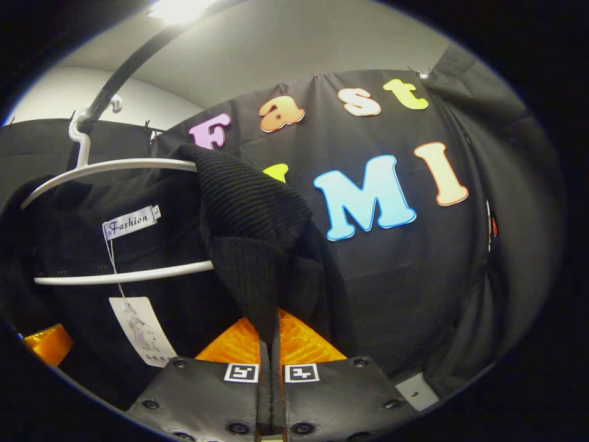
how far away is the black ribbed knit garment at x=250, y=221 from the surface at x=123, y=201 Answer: ~11 cm.
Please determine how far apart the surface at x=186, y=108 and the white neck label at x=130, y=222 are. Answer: ~289 cm.
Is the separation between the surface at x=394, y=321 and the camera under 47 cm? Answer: No.
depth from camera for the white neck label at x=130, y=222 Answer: ~11 cm.
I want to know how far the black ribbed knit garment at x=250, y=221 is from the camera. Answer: ~11 cm.
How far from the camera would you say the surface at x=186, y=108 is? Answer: ~199 cm.
